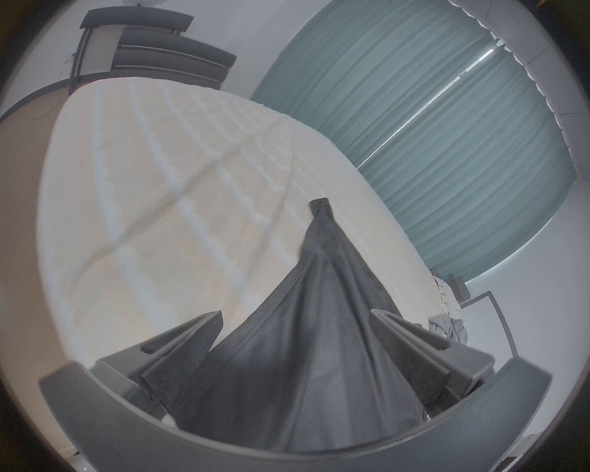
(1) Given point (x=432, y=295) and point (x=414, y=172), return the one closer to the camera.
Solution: Point (x=432, y=295).
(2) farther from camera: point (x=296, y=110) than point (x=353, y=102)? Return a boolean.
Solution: True
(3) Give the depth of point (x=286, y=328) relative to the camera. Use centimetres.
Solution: 14.1 centimeters.
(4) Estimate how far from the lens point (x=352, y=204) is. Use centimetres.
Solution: 49.6 centimeters.
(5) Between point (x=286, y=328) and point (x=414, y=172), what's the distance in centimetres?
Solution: 162.2 centimeters.
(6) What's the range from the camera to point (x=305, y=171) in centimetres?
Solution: 39.0 centimeters.
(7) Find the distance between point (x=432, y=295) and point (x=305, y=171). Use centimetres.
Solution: 101.3 centimeters.
